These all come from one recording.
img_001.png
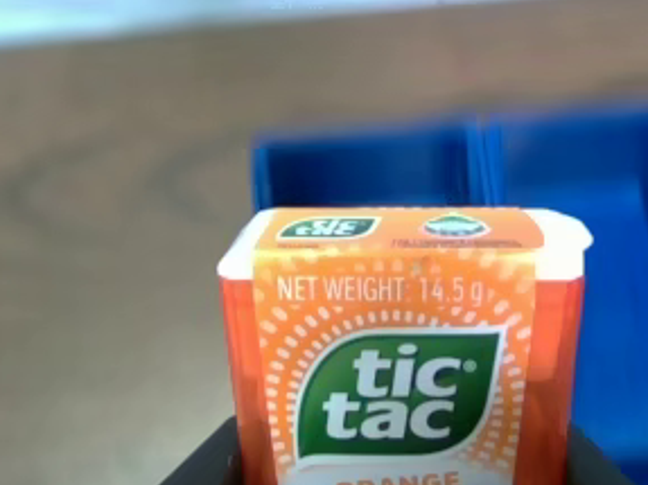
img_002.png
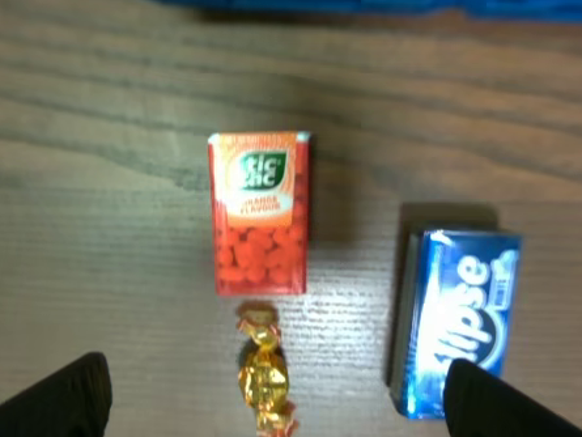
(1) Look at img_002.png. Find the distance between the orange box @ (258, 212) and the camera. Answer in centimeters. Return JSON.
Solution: {"estimate_cm": 16.0}
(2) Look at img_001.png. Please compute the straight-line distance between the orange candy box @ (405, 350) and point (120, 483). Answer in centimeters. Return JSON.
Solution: {"estimate_cm": 32.8}
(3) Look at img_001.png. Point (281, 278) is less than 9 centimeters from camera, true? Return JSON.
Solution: {"estimate": true}
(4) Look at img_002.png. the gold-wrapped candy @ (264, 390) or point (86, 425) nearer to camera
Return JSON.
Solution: {"estimate": "point (86, 425)"}
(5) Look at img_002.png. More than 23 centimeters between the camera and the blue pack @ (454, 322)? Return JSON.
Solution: {"estimate": false}
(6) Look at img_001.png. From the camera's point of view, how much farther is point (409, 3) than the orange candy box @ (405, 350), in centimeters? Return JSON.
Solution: {"estimate_cm": 35.9}
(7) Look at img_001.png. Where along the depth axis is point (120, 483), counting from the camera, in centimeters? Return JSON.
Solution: {"estimate_cm": 36.2}
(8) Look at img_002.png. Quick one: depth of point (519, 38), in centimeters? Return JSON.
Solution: {"estimate_cm": 17.3}
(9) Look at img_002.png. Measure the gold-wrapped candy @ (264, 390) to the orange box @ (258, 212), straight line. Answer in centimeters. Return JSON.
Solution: {"estimate_cm": 7.6}
